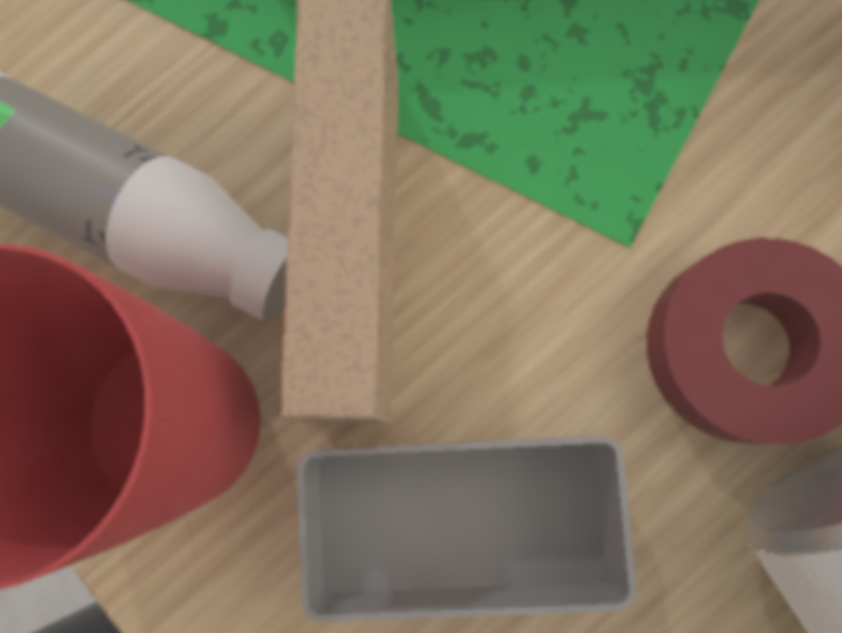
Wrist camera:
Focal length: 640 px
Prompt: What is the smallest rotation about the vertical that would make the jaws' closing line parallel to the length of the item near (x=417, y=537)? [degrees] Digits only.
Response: 3

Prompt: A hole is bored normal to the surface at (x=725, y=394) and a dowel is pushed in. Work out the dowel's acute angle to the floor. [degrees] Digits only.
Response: 90

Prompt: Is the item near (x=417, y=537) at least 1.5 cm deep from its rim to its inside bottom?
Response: Yes.

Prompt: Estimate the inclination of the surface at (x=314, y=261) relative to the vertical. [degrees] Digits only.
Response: 90

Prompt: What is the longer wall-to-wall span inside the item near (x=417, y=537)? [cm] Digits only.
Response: 10.0

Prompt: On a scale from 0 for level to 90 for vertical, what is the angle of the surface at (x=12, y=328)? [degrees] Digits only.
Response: 88

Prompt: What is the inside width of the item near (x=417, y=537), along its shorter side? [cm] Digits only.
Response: 4.9

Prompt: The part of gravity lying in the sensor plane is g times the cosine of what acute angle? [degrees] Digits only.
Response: 79

